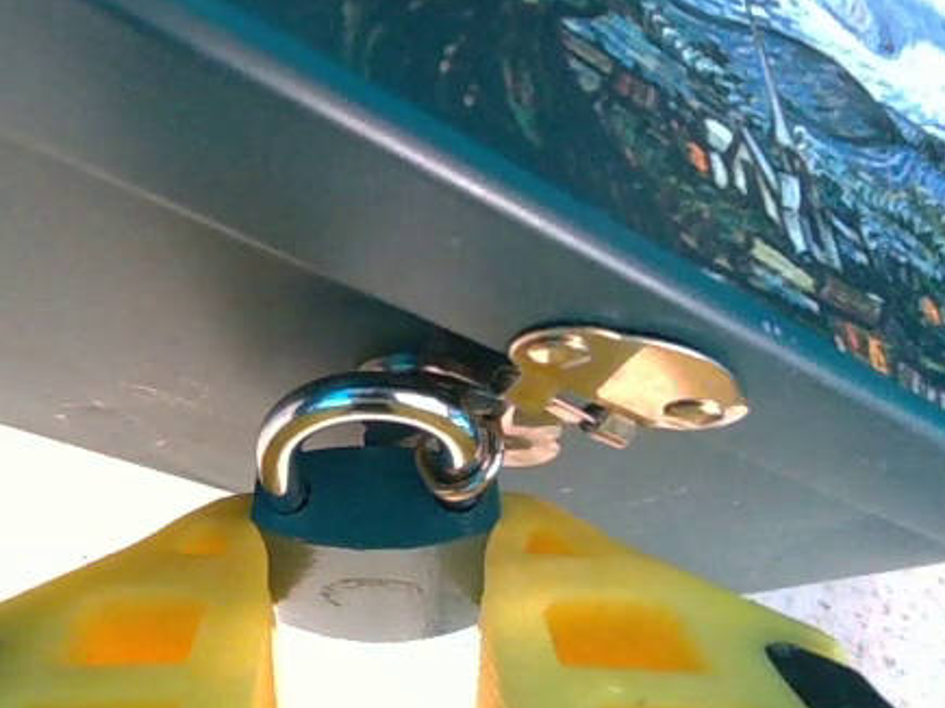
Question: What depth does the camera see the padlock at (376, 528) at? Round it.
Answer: approx. 8 cm

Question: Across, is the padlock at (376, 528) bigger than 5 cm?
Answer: no

